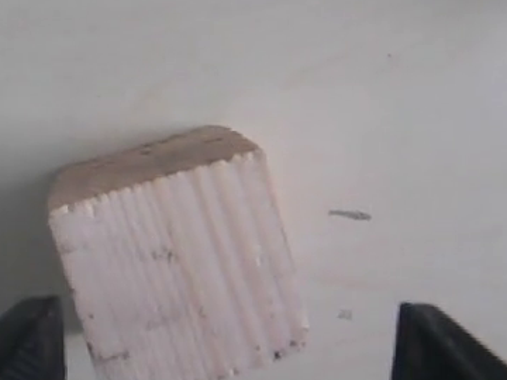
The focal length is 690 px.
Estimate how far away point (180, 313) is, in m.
0.152
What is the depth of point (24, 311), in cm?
10.7
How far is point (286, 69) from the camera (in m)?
0.201
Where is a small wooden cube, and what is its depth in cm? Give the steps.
Position in the image: (168, 232)
Edges: (73, 296), (283, 231)
Span in pixels = √((283 − 73)² + (296 − 231)²) = 220 px
Physical span ≈ 4.7 cm
Depth = focal length × physical span ÷ span in pixels = 690 × 4.7 ÷ 220 = 14.7 cm
